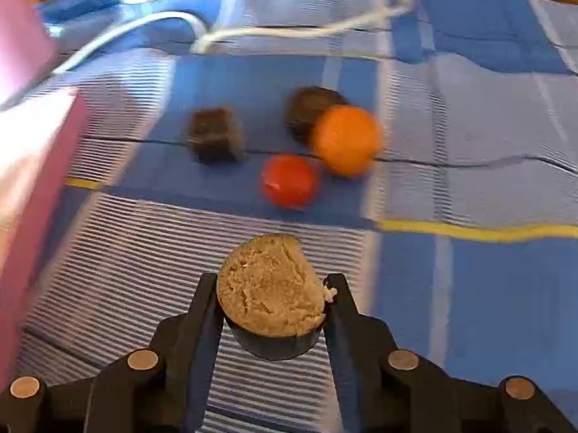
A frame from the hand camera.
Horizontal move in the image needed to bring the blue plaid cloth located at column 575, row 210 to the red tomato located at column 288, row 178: left.
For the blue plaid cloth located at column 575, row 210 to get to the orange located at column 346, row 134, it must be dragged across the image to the left.
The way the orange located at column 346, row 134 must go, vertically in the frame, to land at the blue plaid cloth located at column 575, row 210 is down.
